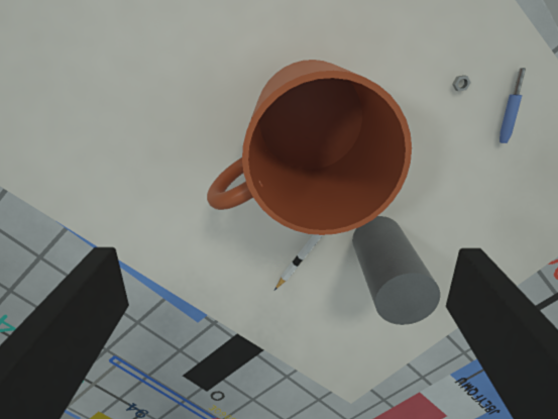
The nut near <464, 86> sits 10 in from the camera.
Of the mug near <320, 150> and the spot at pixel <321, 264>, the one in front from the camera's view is the mug near <320, 150>.
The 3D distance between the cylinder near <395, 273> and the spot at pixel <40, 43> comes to 11 in.
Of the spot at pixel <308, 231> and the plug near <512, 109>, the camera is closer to the spot at pixel <308, 231>.
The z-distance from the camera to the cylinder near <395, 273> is 9 in.
